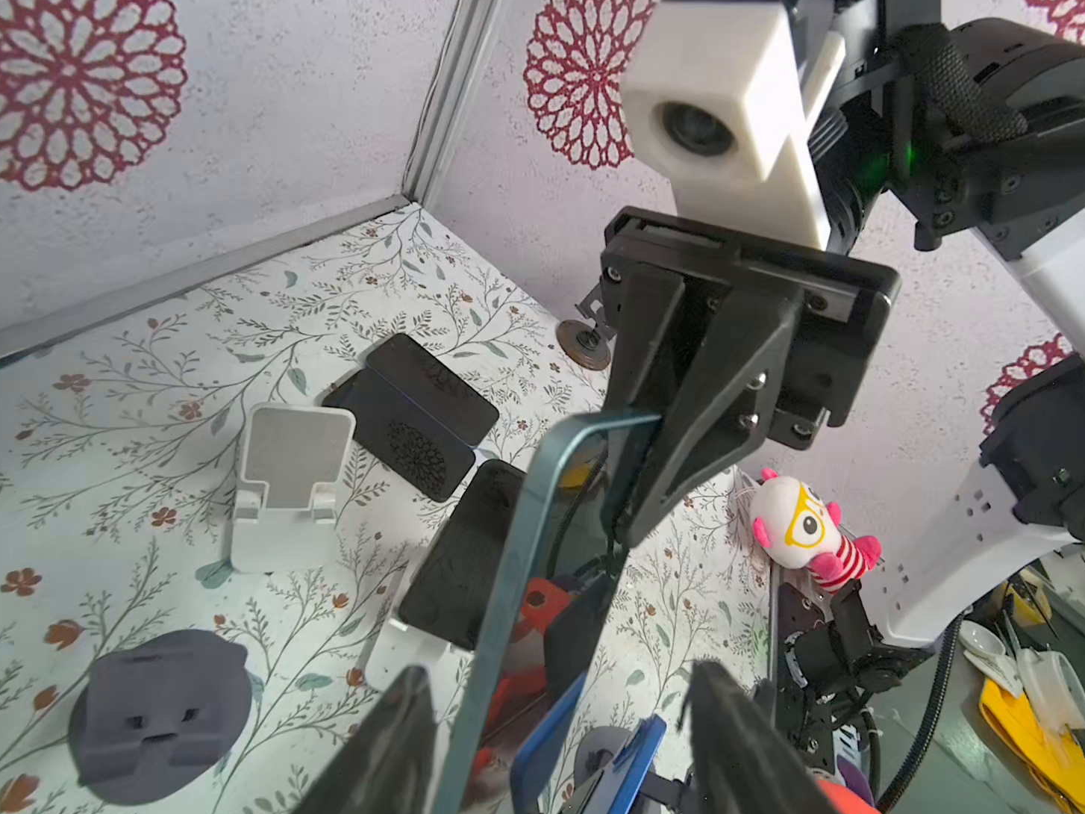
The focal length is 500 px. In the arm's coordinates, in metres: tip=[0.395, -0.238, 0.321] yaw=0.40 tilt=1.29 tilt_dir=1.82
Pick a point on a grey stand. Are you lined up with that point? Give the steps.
Grey stand: pixel (158, 715)
Spot straight below the gripper: (487, 747)
Error right in the image ≈ -0.098 m
Error up in the image ≈ 0.048 m
Image right, in the arm's axes = (cos(yaw), sin(yaw)) = (cos(0.40), sin(0.40)) = (0.921, 0.389)
Image up, in the arm's axes = (-sin(yaw), cos(yaw)) = (-0.389, 0.921)
Move = error right × image right + error up × image up = -0.098 × (0.921, 0.389) + 0.048 × (-0.389, 0.921) = (-0.109, 0.006) m
Target = tip + move = (0.395, -0.238) + (-0.109, 0.006) = (0.286, -0.232) m
Length of the move = √((-0.109)² + 0.006²) = 0.109 m
Lined up (within 0.02 m)? 0.109 ≥ 0.02, so no
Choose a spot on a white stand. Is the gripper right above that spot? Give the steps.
White stand: pixel (291, 482)
Spot straight below the gripper: (487, 747)
Error right in the image ≈ -0.085 m
Error up in the image ≈ 0.197 m
Image right, in the arm's axes = (cos(yaw), sin(yaw)) = (cos(0.40), sin(0.40)) = (0.921, 0.389)
Image up, in the arm's axes = (-sin(yaw), cos(yaw)) = (-0.389, 0.921)
Move = error right × image right + error up × image up = -0.085 × (0.921, 0.389) + 0.197 × (-0.389, 0.921) = (-0.155, 0.148) m
Target = tip + move = (0.395, -0.238) + (-0.155, 0.148) = (0.240, -0.090) m
Length of the move = √((-0.155)² + 0.148²) = 0.214 m
Lined up (within 0.02 m)? 0.214 ≥ 0.02, so no
